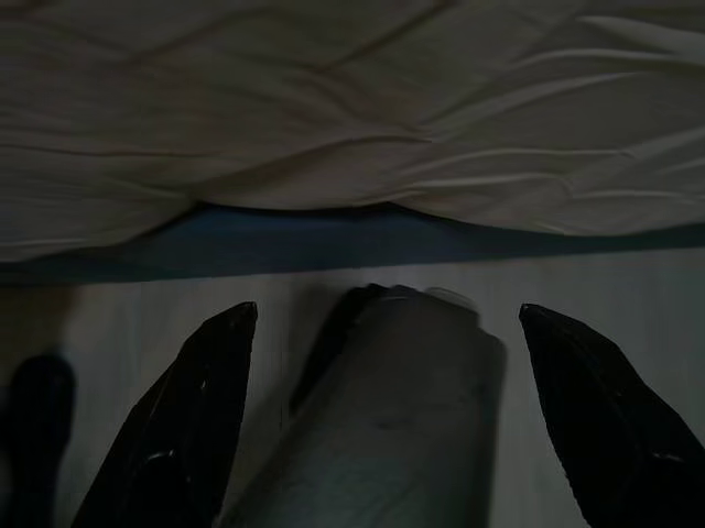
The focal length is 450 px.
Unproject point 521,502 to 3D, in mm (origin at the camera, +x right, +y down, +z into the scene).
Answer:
(190, 275, 491)

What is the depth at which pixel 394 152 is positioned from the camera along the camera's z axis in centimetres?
19.7

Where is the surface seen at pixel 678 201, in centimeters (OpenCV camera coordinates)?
(18.4, -3.1, 24.8)

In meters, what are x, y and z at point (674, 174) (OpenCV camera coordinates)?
(0.162, -0.041, 0.220)

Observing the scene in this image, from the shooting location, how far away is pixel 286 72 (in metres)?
0.141

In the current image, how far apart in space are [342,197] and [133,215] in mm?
119

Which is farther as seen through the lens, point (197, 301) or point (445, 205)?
point (197, 301)

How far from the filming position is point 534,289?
539mm

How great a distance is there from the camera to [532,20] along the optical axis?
126mm

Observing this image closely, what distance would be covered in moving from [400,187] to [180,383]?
0.580ft

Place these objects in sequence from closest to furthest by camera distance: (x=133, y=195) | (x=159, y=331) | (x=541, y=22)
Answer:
1. (x=541, y=22)
2. (x=133, y=195)
3. (x=159, y=331)

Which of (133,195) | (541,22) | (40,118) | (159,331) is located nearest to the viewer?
(541,22)

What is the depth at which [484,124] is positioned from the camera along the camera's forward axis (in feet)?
0.581

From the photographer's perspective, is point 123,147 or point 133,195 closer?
point 123,147

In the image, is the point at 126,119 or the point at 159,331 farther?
the point at 159,331

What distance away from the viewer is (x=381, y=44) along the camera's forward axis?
132mm

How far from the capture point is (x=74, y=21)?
115mm

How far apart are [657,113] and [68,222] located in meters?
0.287

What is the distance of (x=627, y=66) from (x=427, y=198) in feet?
0.394

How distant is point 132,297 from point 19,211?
32.6 cm

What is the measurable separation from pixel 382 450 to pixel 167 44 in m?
0.128

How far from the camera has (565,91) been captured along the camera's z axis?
15.8cm

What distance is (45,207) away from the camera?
0.221 metres
